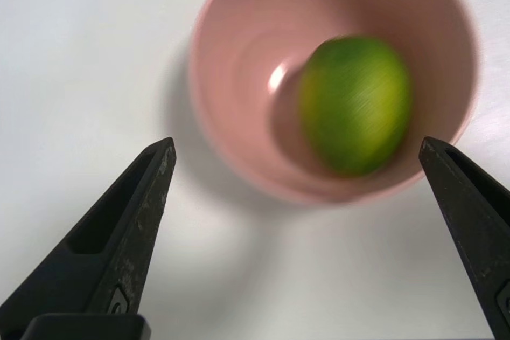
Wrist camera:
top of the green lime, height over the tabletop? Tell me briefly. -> It reaches 6.2 centimeters.
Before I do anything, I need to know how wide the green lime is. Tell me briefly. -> My estimate is 6.4 centimeters.
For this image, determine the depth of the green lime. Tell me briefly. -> That's 18.7 centimeters.
